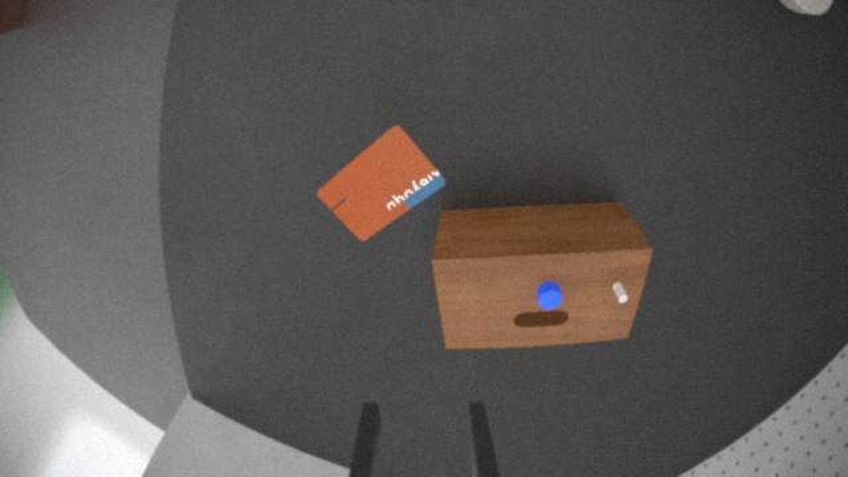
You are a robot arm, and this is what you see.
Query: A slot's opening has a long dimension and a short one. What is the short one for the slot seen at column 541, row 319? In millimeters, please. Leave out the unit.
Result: 14
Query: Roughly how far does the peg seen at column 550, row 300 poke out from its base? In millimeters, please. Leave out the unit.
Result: 9
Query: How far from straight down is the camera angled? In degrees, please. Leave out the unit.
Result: 33
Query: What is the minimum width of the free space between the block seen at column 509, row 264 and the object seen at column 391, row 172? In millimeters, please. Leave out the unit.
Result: 15
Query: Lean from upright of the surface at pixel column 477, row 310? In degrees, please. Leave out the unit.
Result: 90
